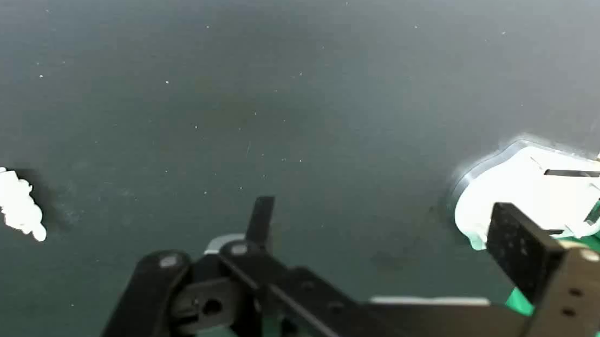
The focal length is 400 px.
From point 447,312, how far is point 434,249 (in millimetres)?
607

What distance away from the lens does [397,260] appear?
663mm

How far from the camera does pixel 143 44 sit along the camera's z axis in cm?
41.2

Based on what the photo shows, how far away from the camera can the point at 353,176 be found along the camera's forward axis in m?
0.55

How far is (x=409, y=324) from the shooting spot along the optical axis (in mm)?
88

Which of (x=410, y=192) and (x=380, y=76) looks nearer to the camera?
(x=380, y=76)

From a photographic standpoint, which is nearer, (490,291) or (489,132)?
(489,132)

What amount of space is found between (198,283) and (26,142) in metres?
0.44

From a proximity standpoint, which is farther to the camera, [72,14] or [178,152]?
[178,152]

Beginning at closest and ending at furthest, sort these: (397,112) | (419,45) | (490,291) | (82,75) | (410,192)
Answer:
(82,75)
(419,45)
(397,112)
(410,192)
(490,291)

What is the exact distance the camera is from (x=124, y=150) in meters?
0.47

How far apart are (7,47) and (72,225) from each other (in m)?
0.23

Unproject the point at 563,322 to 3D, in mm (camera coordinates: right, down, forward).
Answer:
(53, 31, 79)

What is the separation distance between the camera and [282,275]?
0.316 feet

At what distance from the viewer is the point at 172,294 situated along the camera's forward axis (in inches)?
3.78

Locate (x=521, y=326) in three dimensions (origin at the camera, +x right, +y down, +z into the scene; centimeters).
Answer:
(4.7, 3.4, 8.4)

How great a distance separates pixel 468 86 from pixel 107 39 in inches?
16.42

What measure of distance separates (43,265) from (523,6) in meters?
0.69

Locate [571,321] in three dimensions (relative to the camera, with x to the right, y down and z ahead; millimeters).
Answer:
(56, 31, 80)

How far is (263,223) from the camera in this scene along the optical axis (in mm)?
133

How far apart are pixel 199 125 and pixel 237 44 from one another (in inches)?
4.18

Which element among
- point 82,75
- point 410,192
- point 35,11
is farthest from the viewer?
point 410,192

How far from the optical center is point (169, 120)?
0.46 m
